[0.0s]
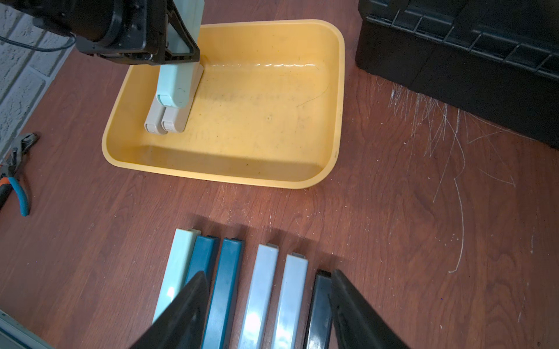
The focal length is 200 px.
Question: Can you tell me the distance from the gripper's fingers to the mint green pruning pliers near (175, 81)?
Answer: It's 25 cm.

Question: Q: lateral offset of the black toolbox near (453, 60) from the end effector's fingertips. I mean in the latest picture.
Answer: Just about 22 cm right.

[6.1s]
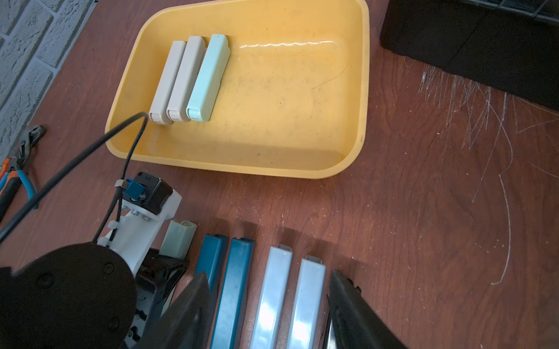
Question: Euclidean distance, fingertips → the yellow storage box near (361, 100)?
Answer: Around 19 cm, I'd say.

